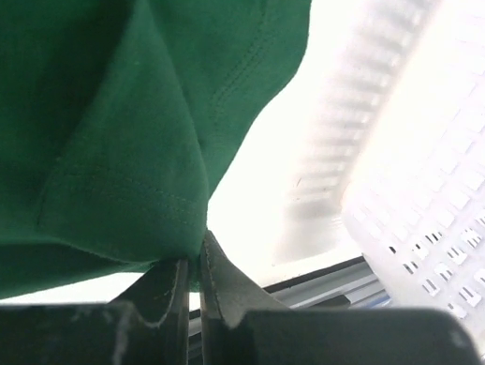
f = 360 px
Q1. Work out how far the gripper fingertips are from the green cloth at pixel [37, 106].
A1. I'd put it at 7.7cm.

